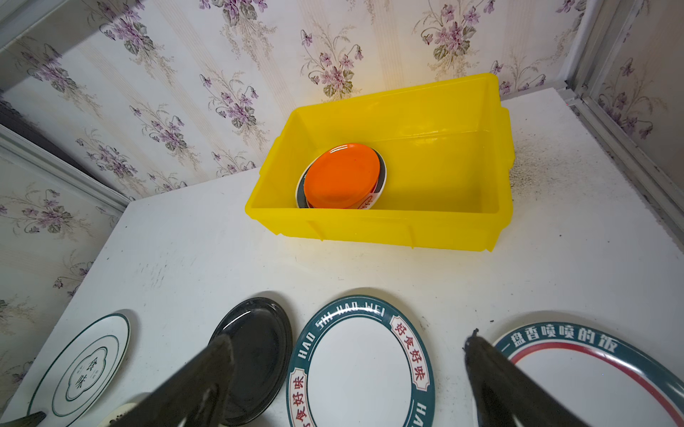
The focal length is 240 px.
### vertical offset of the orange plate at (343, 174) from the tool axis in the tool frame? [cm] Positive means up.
-6.0

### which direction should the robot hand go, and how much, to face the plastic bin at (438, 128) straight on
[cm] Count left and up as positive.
[-17.3, 1.8]

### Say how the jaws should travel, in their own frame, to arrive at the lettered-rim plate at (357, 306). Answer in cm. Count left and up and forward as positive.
[-1.8, -16.8, 17.7]

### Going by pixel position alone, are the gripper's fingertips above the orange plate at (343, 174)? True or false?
False

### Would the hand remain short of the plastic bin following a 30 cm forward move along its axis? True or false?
True

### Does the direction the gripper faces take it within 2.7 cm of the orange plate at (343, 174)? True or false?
False

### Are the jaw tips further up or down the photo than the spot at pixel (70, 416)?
Up

